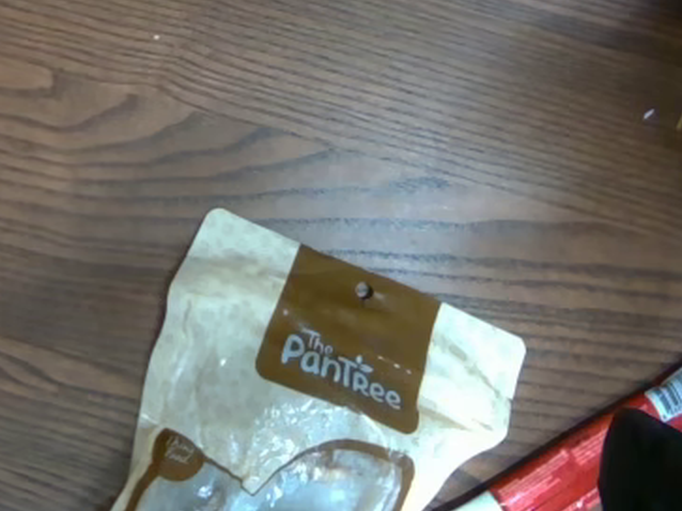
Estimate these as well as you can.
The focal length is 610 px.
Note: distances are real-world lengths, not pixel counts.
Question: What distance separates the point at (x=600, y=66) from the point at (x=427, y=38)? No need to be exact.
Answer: 9 cm.

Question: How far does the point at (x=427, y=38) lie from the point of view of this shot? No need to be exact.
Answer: 29 cm.

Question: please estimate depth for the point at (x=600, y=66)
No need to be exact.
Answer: 31 cm.

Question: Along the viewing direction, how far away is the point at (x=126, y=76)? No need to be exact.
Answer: 27 cm.

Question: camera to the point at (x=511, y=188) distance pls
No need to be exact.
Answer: 30 cm.

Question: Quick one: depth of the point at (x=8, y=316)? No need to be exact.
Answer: 26 cm.

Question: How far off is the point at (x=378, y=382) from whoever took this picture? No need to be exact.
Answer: 26 cm.

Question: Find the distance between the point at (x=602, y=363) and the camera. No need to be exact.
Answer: 30 cm.

